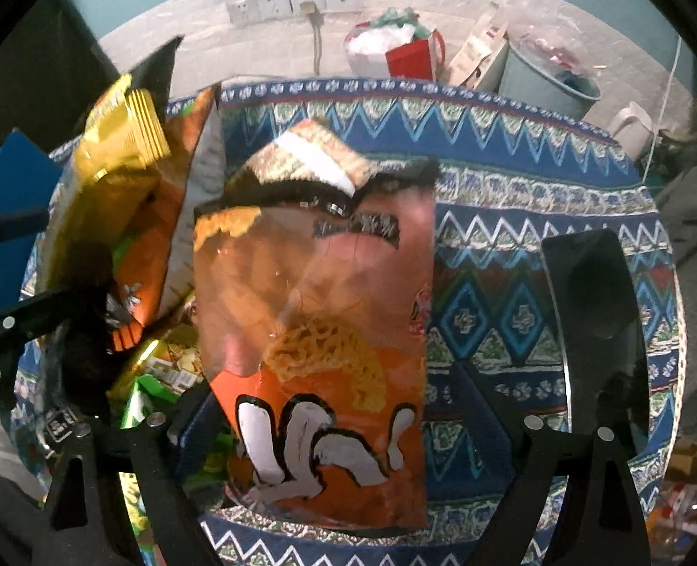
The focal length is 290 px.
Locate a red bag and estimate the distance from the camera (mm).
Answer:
(411, 56), 415 mm

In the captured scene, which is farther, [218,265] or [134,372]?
[134,372]

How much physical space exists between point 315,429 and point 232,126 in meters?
0.212

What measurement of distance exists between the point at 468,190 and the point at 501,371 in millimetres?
112

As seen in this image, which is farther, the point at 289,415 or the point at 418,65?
the point at 418,65

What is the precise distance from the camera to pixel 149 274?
106 mm

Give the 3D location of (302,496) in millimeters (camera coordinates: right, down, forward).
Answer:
(-14, 65, 70)

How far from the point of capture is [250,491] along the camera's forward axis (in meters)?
0.068

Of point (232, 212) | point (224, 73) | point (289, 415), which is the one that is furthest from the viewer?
point (224, 73)

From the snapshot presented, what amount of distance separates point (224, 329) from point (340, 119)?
0.537ft

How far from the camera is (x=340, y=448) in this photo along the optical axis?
7.4 centimetres

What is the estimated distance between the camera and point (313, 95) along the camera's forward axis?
178 millimetres

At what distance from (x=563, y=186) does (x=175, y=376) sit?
0.885ft

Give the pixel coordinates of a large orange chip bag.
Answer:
(327,336)

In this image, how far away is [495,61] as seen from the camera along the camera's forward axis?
0.425m

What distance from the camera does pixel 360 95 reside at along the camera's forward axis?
175 mm

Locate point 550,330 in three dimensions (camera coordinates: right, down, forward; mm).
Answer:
(118, 27, 136)

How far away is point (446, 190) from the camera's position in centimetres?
16.7

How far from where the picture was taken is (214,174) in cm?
14.3
